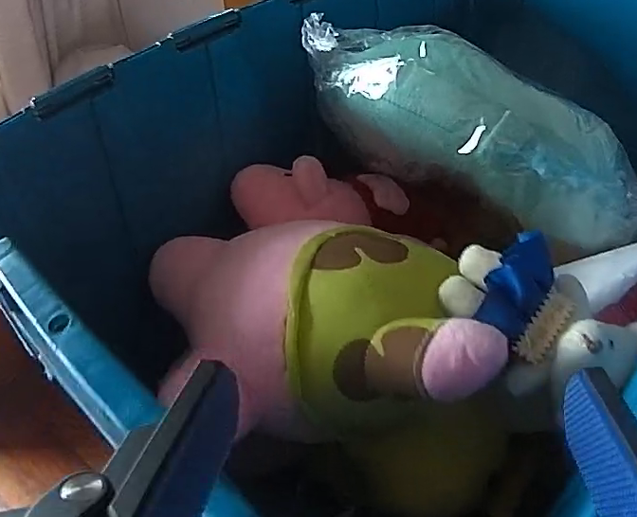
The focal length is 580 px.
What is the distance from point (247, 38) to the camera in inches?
17.42

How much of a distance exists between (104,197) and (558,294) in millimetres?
308

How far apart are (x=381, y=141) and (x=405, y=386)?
0.651 ft

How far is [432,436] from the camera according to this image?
31.8cm

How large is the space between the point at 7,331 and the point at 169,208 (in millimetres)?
1322

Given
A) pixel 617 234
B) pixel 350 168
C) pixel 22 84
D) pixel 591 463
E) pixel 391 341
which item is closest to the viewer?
pixel 591 463

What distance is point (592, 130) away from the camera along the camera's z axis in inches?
13.33

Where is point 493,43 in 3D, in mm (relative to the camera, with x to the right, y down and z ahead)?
(194, -244, 606)

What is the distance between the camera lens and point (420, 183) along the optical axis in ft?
1.477

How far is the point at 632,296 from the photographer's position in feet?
1.015

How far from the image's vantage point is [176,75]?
1.345 feet

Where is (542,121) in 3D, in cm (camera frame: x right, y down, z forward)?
(13.7, -8.4, 33.2)

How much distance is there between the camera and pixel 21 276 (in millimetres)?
234

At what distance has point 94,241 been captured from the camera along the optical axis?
0.404m

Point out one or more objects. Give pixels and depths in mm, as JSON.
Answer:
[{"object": "blue pleated bow", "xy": [536, 307], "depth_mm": 269}]

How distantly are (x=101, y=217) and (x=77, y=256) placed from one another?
0.033m

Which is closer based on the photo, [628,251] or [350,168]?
[628,251]

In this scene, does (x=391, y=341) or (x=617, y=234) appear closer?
(x=391, y=341)
